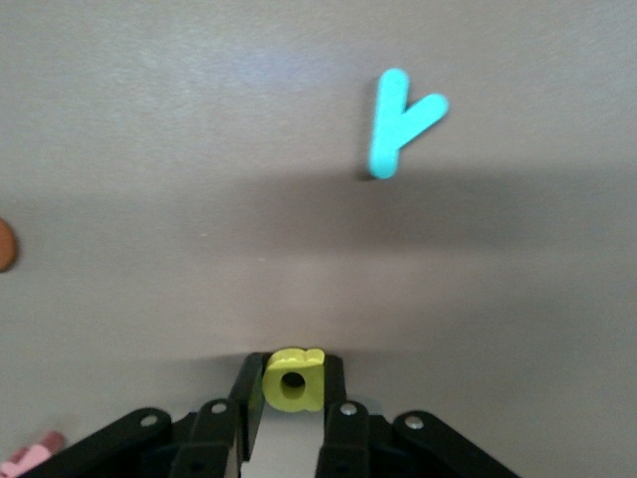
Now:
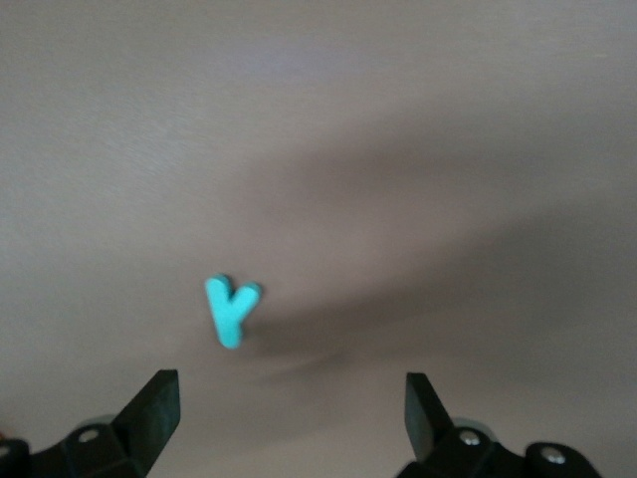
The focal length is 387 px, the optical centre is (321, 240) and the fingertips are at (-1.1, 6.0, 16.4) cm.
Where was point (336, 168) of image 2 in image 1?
out of view
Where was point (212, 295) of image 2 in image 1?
[386, 93]
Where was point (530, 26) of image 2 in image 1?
out of view
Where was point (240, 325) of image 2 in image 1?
[400, 150]
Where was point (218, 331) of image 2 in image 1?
[371, 146]
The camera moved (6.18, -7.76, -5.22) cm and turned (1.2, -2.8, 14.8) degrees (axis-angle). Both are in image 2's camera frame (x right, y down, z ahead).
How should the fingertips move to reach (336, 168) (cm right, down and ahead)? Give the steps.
Same point in image 1: out of view, so can't triangulate
Depth by eye ≈ 17.1 cm
Right of the camera = (x - centre x) · depth / focal length = (336 - 321) · 17.1 / 387 = 0.7 cm
Down from the camera = (y - centre y) · depth / focal length = (168 - 240) · 17.1 / 387 = -3.2 cm
Offset = (right, down, depth) - fingertips = (0.7, -3.2, 17.1) - (-1.1, 6.0, 16.4) = (1.8, -9.2, 0.7) cm
Is that point where the fingertips would close? no
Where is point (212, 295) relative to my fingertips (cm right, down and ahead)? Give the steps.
Same point in image 1: (386, 93)
Lens distortion: small
Without the rotation = (386, 93) rotated by (-1.2, 2.8, -14.8) degrees = (366, 87)
Shift in y = 87 - 295 = -208 px
Pixels from centre = 87 - 240 = -153 px
Depth = (focal length · move down - pixels from centre · move ahead) / shift = (387 · (-7.76) - (-153) · (-5.22)) / (-208) = (-3003.12 - 798.66) / (-208) = -3801.78 / (-208) = 18.3 cm
Right of the camera = (x - centre x) · depth / focal length = (212 - 321) · 18.3 / 387 = -5.2 cm
Down from the camera = (y - centre y) · depth / focal length = (295 - 240) · 18.3 / 387 = 2.6 cm
Offset = (right, down, depth) - fingertips = (-5.2, 2.6, 18.3) - (-1.1, 6.0, 16.4) = (-4.1, -3.4, 1.9) cm
Is that point where the fingertips would close? no
